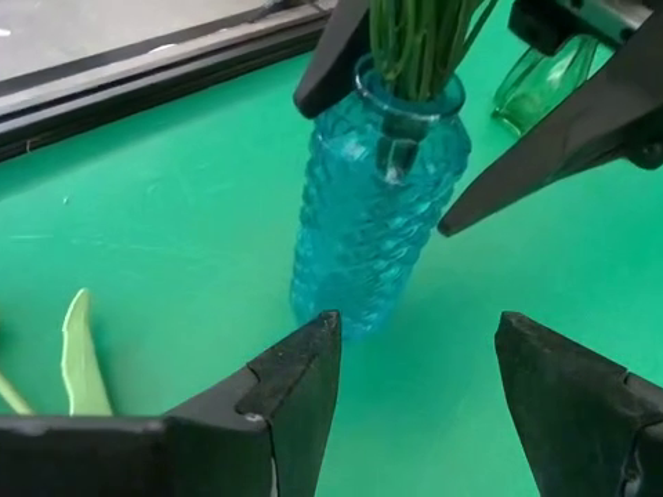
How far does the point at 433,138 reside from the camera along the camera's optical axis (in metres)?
0.130

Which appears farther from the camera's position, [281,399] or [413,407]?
[413,407]

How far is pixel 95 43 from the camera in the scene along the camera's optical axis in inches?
12.04

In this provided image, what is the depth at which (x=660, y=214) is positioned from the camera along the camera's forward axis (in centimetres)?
31.6

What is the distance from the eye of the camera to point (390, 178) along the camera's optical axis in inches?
5.23

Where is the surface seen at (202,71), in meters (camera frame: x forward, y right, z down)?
(0.305, -0.085, -0.118)

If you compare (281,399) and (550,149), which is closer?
(281,399)

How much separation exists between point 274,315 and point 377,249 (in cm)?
8.5

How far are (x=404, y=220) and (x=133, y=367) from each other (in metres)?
0.135

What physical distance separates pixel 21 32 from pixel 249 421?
35.1cm

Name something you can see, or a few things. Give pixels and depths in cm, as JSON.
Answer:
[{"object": "small green vase", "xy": [543, 80], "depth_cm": 32.2}]

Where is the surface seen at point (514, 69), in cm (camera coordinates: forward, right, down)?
(33.9, 14.3, -14.0)

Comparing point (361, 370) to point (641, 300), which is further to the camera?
point (641, 300)

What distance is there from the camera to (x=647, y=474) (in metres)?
0.053

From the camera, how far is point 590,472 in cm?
6.5

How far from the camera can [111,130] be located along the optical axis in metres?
0.276

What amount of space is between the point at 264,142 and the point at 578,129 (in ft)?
0.700

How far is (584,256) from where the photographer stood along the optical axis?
28.0 cm
